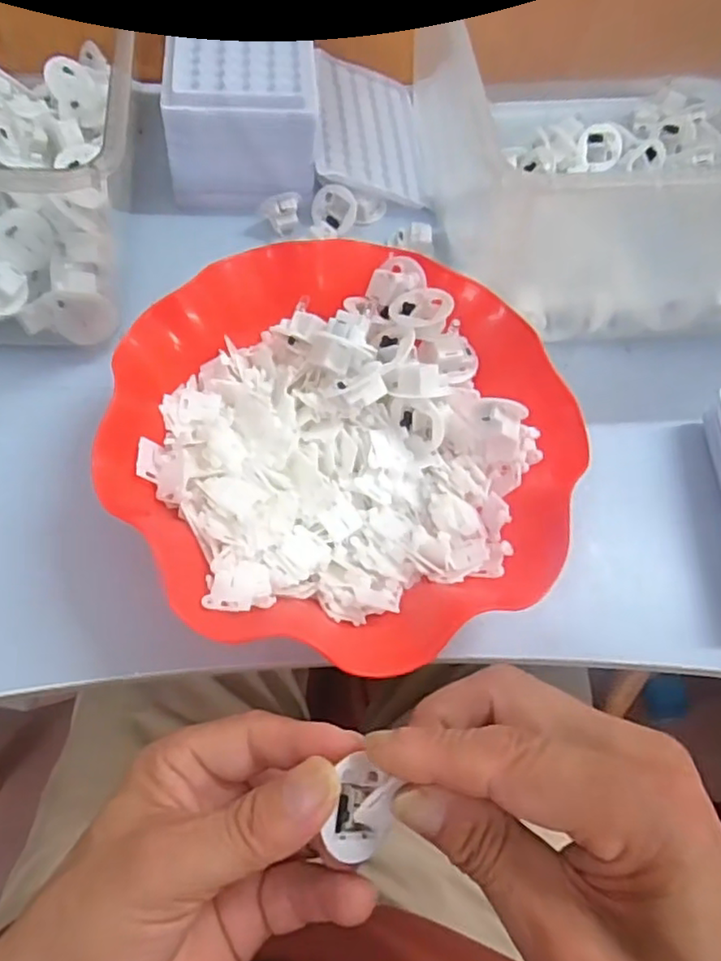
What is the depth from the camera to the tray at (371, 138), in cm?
46.9
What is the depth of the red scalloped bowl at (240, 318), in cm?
33.2
